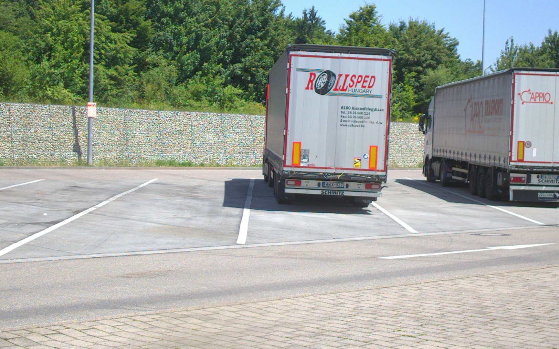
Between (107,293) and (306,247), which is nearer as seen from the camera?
(107,293)

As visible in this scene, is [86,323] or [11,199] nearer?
[86,323]

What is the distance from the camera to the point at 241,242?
1906cm

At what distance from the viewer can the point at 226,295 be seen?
38.2 ft

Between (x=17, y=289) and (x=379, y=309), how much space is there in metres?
4.25

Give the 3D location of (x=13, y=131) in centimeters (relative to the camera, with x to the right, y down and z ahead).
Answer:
(-1101, -177, 4572)

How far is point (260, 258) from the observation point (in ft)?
53.5

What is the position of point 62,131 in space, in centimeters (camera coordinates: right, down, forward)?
(-932, -182, 4741)

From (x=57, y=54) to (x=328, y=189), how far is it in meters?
25.6

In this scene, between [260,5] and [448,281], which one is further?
[260,5]

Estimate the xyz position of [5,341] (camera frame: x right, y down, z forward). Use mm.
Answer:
(-1928, 1169, 7782)

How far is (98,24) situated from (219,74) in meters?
7.32

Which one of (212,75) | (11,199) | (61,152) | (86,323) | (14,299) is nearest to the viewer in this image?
(86,323)

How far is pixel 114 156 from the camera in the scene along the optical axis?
49211mm

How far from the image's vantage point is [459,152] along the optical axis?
4154cm

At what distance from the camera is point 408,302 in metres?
10.5

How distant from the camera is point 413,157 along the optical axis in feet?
212

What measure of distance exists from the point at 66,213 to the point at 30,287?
1131cm

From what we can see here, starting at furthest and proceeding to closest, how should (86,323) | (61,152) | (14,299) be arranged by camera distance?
(61,152)
(14,299)
(86,323)

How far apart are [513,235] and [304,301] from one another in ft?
41.7

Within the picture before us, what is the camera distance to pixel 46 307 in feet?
34.4

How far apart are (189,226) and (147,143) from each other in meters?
29.4

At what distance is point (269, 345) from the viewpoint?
805 cm
